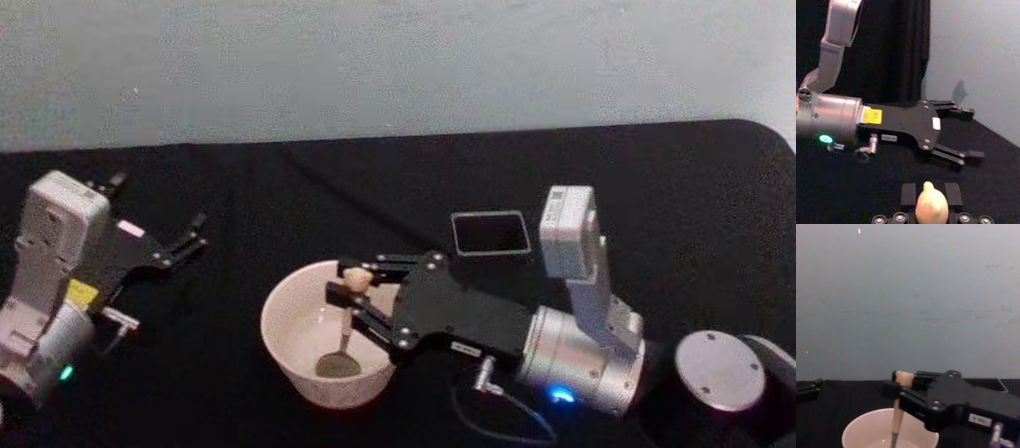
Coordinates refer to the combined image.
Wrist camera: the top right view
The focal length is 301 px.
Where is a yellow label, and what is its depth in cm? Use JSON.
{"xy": [872, 116], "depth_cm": 36.0}
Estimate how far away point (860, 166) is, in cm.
51.9
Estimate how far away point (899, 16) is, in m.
0.973
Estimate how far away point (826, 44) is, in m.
0.280
